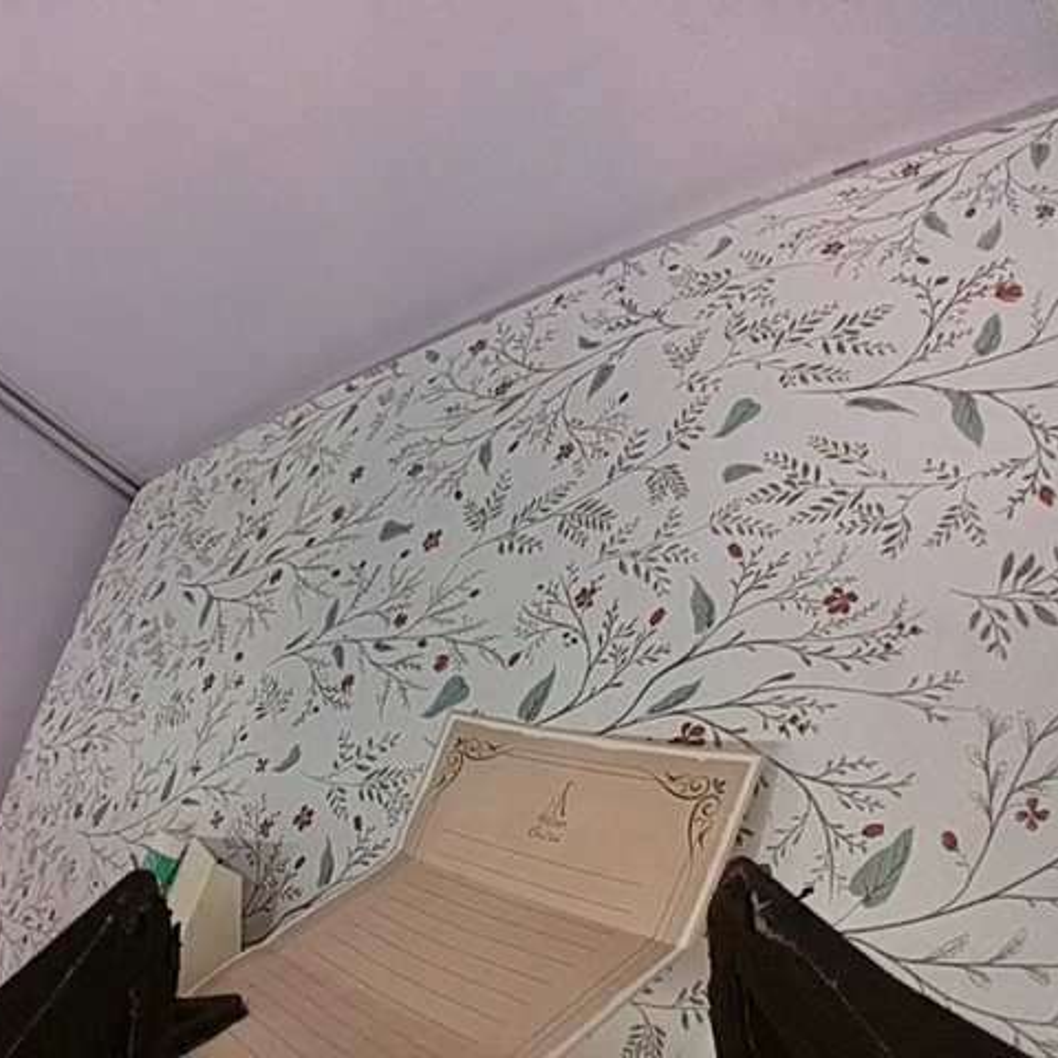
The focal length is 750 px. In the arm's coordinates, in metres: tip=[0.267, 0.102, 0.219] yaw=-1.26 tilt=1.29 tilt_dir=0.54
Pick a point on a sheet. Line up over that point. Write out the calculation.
Sheet: at (770, 490)
Going straight down, the gripper lands at: (802, 987)
Error right in the image ~ 0.049 m (measured in the arm's xy plane; from this camera angle, the point appears left of the landing spot)
Error up in the image ~ 0.227 m
Image right, in the arm's axes = (cos(yaw), sin(yaw)) = (cos(-1.26), sin(-1.26)) = (0.306, -0.952)
Image up, in the arm's axes = (-sin(yaw), cos(yaw)) = (0.952, 0.306)
Move = error right * image right + error up * image up = 0.049 * (0.306, -0.952) + 0.227 * (0.952, 0.306) = (0.231, 0.023) m
New position = tip + move = (0.267, 0.102) + (0.231, 0.023) = (0.498, 0.125) m
Length of the move = sqrt(0.231**2 + 0.023**2) = 0.232 m
Lined up to begin with (within 0.02 m)? 0.232 >= 0.02, so no
